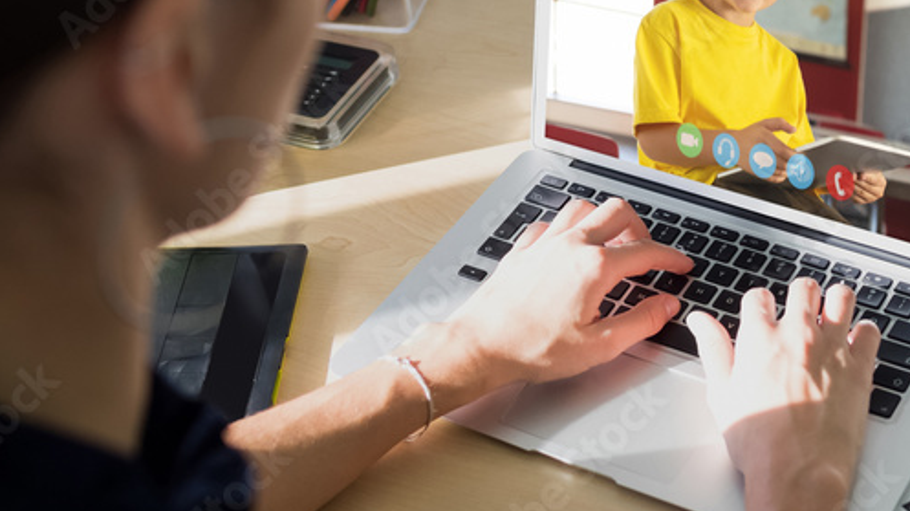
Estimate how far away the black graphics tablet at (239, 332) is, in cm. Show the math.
Endpoints: (229, 247), (229, 421)
Real size: about 12.8 cm
Apparent size = 421 - 247 = 174 px
Focal length: about 1380 px
Depth = focal length * real size / apparent size = 1380 * 12.8 / 174 = 101.5 cm
